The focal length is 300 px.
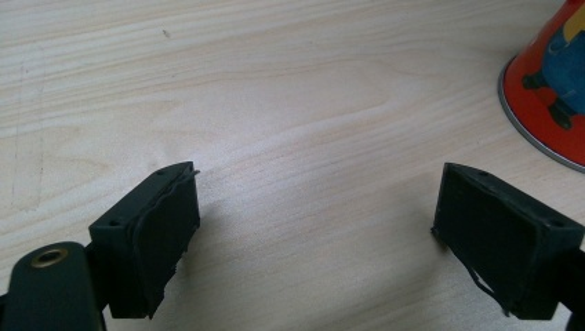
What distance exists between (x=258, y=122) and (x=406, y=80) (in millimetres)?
70

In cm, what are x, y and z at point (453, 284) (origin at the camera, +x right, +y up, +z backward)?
(5.1, -3.8, -9.4)

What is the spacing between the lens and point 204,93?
13.0 cm

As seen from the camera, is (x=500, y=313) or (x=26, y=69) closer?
(x=500, y=313)

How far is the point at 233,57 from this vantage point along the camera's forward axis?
14.1 centimetres

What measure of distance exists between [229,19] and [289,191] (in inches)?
3.94

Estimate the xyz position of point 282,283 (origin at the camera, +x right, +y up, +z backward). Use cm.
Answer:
(-0.3, -3.7, -9.4)

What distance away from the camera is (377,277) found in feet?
0.311

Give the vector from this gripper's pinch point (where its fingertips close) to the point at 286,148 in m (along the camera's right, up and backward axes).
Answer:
(-0.013, 0.013, -0.005)

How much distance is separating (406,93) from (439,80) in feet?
0.060

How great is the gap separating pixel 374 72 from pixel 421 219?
7.1 cm

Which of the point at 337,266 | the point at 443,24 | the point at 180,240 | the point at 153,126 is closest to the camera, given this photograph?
the point at 180,240

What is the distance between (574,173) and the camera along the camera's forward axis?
11.3cm

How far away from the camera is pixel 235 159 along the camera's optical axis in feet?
0.377

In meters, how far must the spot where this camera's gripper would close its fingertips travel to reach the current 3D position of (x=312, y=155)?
0.011

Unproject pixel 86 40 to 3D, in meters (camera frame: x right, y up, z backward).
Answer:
(-0.100, 0.061, -0.145)

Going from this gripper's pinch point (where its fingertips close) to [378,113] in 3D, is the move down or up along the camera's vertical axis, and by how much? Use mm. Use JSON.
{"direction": "up", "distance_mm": 28}

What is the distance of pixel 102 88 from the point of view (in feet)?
0.429

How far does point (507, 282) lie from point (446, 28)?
0.132 meters

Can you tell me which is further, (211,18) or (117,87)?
(211,18)

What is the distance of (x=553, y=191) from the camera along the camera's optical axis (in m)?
0.109

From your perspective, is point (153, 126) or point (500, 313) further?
point (153, 126)

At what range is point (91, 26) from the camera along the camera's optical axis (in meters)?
0.150

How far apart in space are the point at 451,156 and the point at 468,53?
0.062 metres

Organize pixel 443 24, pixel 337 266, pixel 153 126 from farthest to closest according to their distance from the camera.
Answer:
1. pixel 443 24
2. pixel 153 126
3. pixel 337 266

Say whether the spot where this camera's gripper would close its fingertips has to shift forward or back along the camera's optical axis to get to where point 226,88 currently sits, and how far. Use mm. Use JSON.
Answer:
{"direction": "forward", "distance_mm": 19}

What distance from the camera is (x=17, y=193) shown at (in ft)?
0.350
